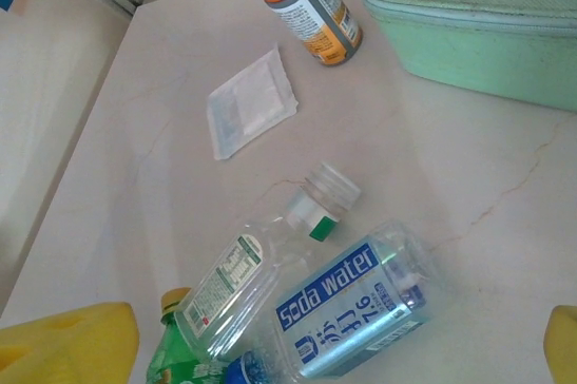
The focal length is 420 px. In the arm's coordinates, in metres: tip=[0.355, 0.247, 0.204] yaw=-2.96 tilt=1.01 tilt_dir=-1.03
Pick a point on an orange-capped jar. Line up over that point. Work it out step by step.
Orange-capped jar: at (306, 1)
Where the gripper would land: (495, 358)
Gap right in the picture ~ -0.089 m
Gap up in the picture ~ 0.256 m
Picture right, in the arm's axes = (cos(yaw), sin(yaw)) = (cos(-2.96), sin(-2.96)) = (-0.984, -0.181)
Picture up, in the arm's axes = (-sin(yaw), cos(yaw)) = (0.181, -0.984)
Move = gap right * picture right + gap up * picture up = -0.089 * (-0.984, -0.181) + 0.256 * (0.181, -0.984) = (0.134, -0.236) m
Target = tip + move = (0.355, 0.247) + (0.134, -0.236) = (0.489, 0.011) m
Distance to move = sqrt(0.134**2 + (-0.236)**2) = 0.271 m
Lined up before the move (within 0.02 m)? 0.271 >= 0.02, so no
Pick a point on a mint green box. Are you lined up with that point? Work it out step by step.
Mint green box: at (527, 20)
Where the gripper would land: (495, 358)
Gap right in the picture ~ 0.056 m
Gap up in the picture ~ 0.154 m
Picture right, in the arm's axes = (cos(yaw), sin(yaw)) = (cos(-2.96), sin(-2.96)) = (-0.984, -0.181)
Picture up, in the arm's axes = (-sin(yaw), cos(yaw)) = (0.181, -0.984)
Move = gap right * picture right + gap up * picture up = 0.056 * (-0.984, -0.181) + 0.154 * (0.181, -0.984) = (-0.027, -0.162) m
Target = tip + move = (0.355, 0.247) + (-0.027, -0.162) = (0.328, 0.085) m
Distance to move = sqrt((-0.027)**2 + (-0.162)**2) = 0.164 m
Lined up (within 0.02 m)? 0.164 >= 0.02, so no
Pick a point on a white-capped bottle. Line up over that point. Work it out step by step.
White-capped bottle: at (258, 277)
Where the gripper would land: (495, 358)
Gap right in the picture ~ -0.135 m
Gap up in the picture ~ 0.049 m
Picture right, in the arm's axes = (cos(yaw), sin(yaw)) = (cos(-2.96), sin(-2.96)) = (-0.984, -0.181)
Picture up, in the arm's axes = (-sin(yaw), cos(yaw)) = (0.181, -0.984)
Move = gap right * picture right + gap up * picture up = -0.135 * (-0.984, -0.181) + 0.049 * (0.181, -0.984) = (0.142, -0.024) m
Target = tip + move = (0.355, 0.247) + (0.142, -0.024) = (0.497, 0.223) m
Distance to move = sqrt(0.142**2 + (-0.024)**2) = 0.144 m
Lined up before the move (within 0.02 m)? 0.144 >= 0.02, so no
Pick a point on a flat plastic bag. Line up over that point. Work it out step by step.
Flat plastic bag: at (250, 104)
Where the gripper would land: (495, 358)
Gap right in the picture ~ -0.205 m
Gap up in the picture ~ 0.243 m
Picture right, in the arm's axes = (cos(yaw), sin(yaw)) = (cos(-2.96), sin(-2.96)) = (-0.984, -0.181)
Picture up, in the arm's axes = (-sin(yaw), cos(yaw)) = (0.181, -0.984)
Move = gap right * picture right + gap up * picture up = -0.205 * (-0.984, -0.181) + 0.243 * (0.181, -0.984) = (0.246, -0.202) m
Target = tip + move = (0.355, 0.247) + (0.246, -0.202) = (0.601, 0.045) m
Distance to move = sqrt(0.246**2 + (-0.202)**2) = 0.318 m
Lined up before the move (within 0.02 m)? 0.318 >= 0.02, so no
